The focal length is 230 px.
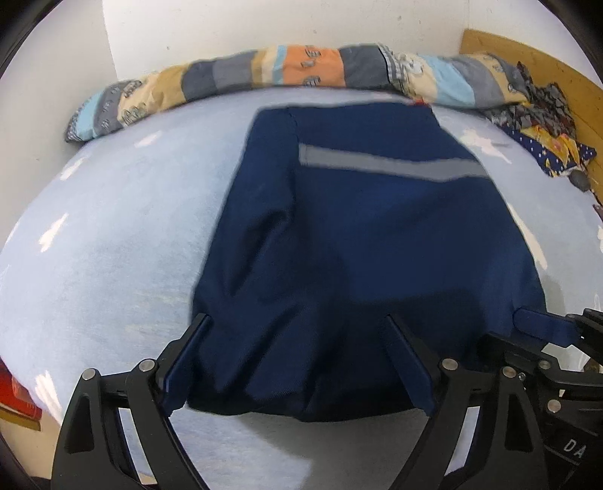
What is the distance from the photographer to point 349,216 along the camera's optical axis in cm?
14.2

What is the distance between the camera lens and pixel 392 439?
0.094 m

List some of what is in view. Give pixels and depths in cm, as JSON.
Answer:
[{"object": "bed", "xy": [113, 234], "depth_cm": 21.1}]

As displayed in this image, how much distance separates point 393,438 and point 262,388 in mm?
85

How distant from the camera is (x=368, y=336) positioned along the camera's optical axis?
10.5 cm

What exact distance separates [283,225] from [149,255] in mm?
146

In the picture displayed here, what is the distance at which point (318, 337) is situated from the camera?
0.100 metres

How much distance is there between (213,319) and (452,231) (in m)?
0.155

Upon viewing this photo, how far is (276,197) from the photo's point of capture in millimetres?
140

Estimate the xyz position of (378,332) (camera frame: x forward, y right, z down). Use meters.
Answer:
(0.105, 0.038, 0.039)

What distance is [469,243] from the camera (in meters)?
0.124

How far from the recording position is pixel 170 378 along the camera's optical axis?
0.064 m

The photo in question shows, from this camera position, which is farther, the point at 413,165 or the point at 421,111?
the point at 421,111

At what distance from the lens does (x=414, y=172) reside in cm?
17.0

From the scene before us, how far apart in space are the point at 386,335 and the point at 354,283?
3.3cm

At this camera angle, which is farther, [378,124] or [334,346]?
[378,124]

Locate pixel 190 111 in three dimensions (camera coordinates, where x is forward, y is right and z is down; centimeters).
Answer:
(49.6, -29.8, -38.5)

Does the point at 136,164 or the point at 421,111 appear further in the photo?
the point at 136,164
